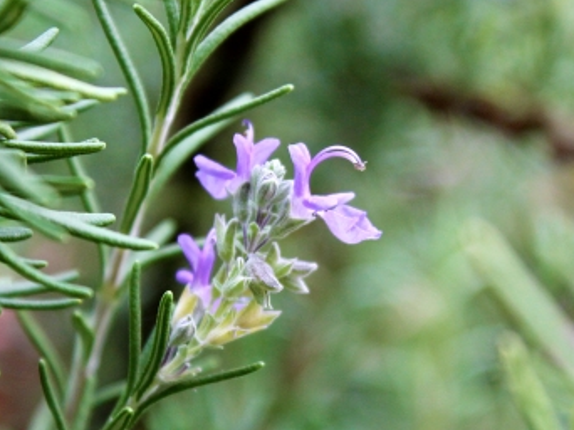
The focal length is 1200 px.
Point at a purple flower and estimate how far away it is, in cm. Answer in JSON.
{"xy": [329, 204], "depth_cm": 16.8}
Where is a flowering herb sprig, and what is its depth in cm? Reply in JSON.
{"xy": [252, 244], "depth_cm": 16.9}
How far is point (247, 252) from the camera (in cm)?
16.9
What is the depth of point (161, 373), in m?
0.173
